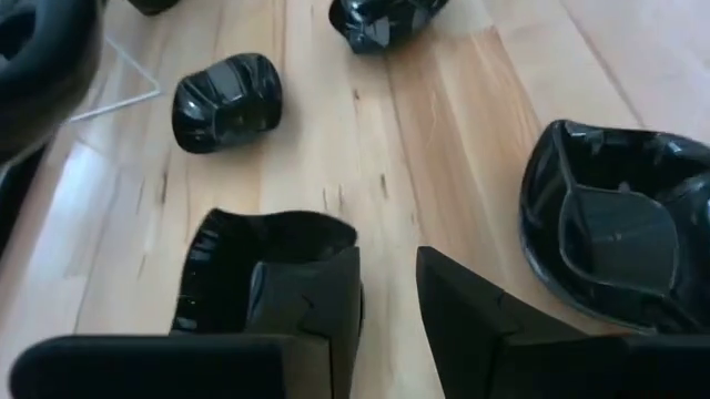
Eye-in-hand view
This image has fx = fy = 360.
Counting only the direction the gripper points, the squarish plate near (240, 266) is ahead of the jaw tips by 6cm.
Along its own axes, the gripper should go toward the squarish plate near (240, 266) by 7cm to the left and 4cm down.
